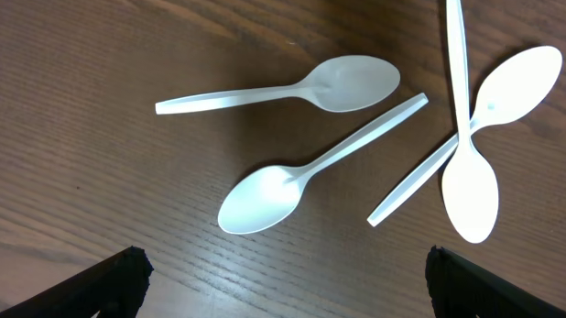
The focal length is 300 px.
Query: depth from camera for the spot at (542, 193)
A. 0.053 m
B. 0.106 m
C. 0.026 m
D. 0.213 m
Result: D
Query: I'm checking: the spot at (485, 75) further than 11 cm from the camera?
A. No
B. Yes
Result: B
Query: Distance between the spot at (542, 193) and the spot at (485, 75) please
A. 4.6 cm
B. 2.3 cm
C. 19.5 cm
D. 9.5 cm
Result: D
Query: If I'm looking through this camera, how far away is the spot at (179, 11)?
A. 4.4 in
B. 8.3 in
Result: B
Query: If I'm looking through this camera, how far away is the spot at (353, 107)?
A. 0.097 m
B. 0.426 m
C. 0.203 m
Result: C
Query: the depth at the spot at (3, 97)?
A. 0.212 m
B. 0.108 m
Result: A
